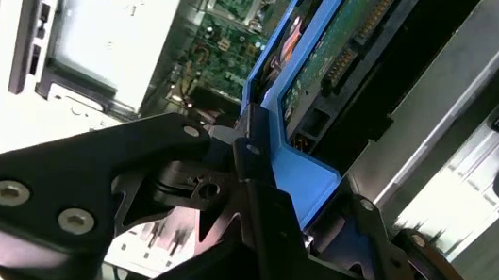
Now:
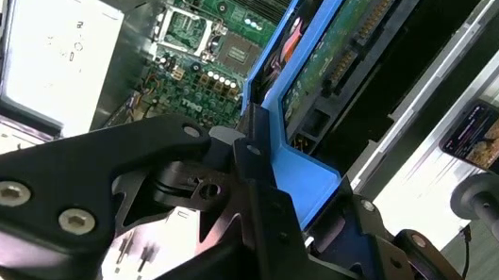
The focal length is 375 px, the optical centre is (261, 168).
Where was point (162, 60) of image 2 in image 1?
[209, 30]
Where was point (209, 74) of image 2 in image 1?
[256, 44]
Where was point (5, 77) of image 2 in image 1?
[62, 35]
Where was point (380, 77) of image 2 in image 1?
moved
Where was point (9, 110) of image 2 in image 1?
[64, 71]
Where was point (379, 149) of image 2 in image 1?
[451, 113]
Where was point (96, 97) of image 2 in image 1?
[156, 56]
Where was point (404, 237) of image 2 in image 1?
on the gripper
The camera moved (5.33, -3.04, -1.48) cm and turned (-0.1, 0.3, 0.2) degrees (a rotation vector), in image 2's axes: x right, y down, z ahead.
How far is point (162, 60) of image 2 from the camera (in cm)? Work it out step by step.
Same point in image 1: (209, 30)
Lens distortion: small
With the camera's turn undone = (209, 30) rotated by (0.1, -0.3, -0.2) degrees = (206, 29)
Disparity in x = 206 - 162 = 44 px
Pixels from centre = 206 - 261 = -55 px
Depth = (focal length * move right - pixels from centre * move ahead) / disparity = (375 * 5.33 - (-55) * (-1.48)) / 44 = (1998.75 - 81.4) / 44 = 1917.35 / 44 = 43.6 cm
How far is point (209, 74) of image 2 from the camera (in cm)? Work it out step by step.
Same point in image 1: (256, 44)
Lens distortion: small
With the camera's turn undone = (256, 44) rotated by (0.1, -0.3, -0.2) degrees = (254, 43)
Disparity in x = 254 - 209 = 45 px
Pixels from centre = 254 - 261 = -7 px
Depth = (focal length * move right - pixels from centre * move ahead) / disparity = (375 * 5.33 - (-7) * (-1.48)) / 45 = (1998.75 - 10.36) / 45 = 1988.39 / 45 = 44.2 cm
